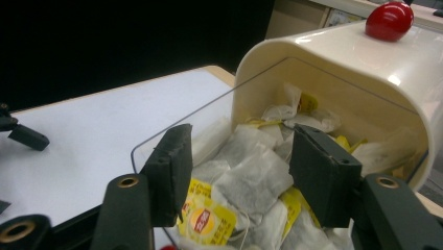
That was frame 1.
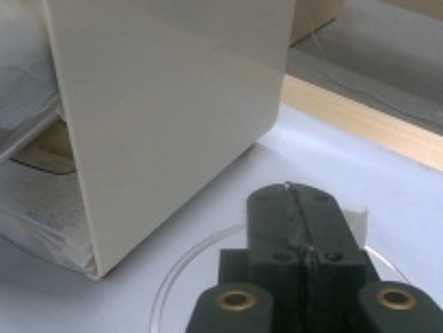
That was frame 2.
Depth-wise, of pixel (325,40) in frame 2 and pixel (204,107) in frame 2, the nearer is pixel (204,107) in frame 2.
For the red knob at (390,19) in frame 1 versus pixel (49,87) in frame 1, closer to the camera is the red knob at (390,19) in frame 1.
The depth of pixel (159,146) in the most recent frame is 20 cm.
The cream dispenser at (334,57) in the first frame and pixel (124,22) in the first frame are 86 cm apart.
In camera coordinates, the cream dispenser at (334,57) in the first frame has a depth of 12 cm.
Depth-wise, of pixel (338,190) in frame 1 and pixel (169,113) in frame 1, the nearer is pixel (338,190) in frame 1.
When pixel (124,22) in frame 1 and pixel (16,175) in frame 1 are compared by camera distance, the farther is pixel (124,22) in frame 1.
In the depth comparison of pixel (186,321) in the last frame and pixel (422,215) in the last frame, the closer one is pixel (186,321) in the last frame.
